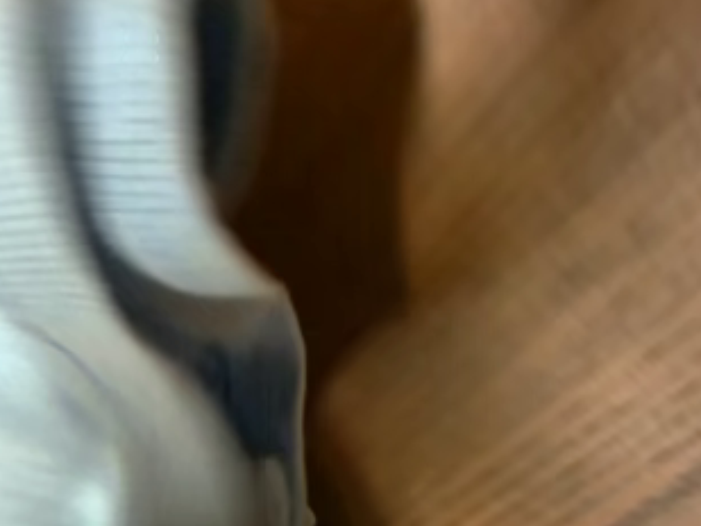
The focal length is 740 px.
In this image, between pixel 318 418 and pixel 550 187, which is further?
pixel 318 418

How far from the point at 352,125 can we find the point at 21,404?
0.072 m

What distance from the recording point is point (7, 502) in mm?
126

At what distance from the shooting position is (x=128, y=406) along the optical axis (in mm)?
107

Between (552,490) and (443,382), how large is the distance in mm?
23

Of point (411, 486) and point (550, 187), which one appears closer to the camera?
point (550, 187)

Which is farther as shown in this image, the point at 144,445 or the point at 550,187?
the point at 144,445

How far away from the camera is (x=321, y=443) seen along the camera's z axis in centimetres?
11.2

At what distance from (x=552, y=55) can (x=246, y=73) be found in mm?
34

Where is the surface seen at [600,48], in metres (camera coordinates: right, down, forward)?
(0.025, -0.022, 0.079)

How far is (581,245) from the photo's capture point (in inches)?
3.53

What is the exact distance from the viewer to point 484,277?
0.308 feet

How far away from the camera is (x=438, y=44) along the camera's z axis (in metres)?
0.082

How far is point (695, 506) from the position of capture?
0.343 feet

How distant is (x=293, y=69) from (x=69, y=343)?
5.3cm

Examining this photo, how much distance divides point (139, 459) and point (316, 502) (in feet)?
0.096

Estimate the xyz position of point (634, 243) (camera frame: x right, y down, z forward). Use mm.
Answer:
(32, -2, 88)

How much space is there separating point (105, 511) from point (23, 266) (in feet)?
0.151

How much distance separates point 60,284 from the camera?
0.101 meters

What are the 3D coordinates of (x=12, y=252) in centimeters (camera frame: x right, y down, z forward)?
(-4.9, -0.2, 10.1)

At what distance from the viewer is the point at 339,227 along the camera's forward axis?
0.094 meters
